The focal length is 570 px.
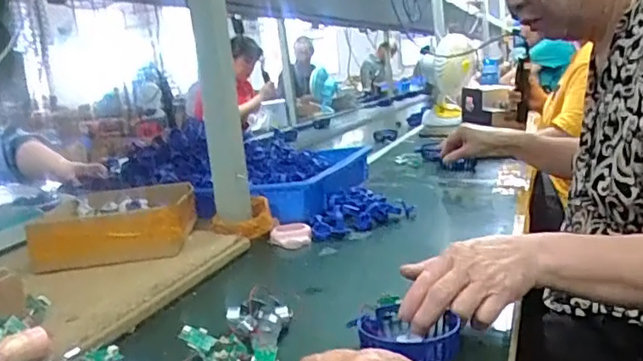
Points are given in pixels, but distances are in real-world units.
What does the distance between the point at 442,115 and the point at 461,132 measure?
2.320 ft

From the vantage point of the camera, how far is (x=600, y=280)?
0.557 m

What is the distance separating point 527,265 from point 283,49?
2112 millimetres

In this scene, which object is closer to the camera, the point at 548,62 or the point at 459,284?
the point at 459,284

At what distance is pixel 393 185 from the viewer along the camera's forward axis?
1158 millimetres

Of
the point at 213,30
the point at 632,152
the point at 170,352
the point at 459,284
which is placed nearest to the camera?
the point at 459,284

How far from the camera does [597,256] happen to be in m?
0.554

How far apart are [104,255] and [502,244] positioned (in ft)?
1.626

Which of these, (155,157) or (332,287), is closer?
(332,287)

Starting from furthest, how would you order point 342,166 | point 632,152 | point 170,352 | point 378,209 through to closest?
point 342,166
point 378,209
point 632,152
point 170,352

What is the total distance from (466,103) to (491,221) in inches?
31.24

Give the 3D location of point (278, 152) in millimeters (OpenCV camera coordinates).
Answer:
(-83, -53, 1105)

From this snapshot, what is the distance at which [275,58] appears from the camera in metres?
2.582

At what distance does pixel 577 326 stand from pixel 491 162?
0.514 m

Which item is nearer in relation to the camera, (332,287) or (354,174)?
(332,287)

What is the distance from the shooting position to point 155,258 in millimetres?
748

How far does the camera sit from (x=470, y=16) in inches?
104.34

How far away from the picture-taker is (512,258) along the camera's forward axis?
54.8cm

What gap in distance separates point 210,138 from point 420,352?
1.547 ft

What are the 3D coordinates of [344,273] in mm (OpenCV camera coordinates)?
(31, 122, 750)

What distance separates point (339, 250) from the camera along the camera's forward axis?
0.799m

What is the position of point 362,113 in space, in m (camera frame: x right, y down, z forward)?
(0.214, -0.347, 2.965)

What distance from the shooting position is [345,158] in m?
1.066
